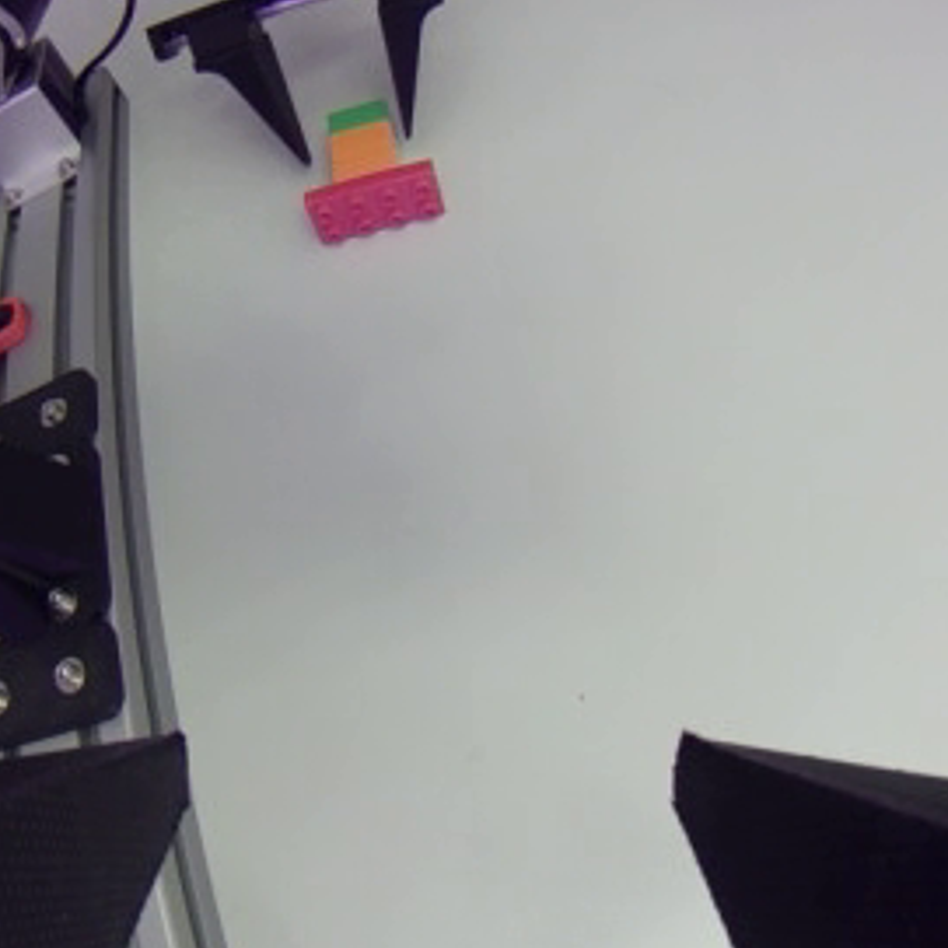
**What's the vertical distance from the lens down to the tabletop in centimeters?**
It's 28.7 cm up.

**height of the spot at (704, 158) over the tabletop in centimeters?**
It's 0.0 cm up.

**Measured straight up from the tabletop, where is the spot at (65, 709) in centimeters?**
Its height is 4.7 cm.

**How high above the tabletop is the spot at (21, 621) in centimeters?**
It's 5.6 cm up.

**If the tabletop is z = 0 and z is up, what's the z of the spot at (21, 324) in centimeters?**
It's 4.5 cm up.

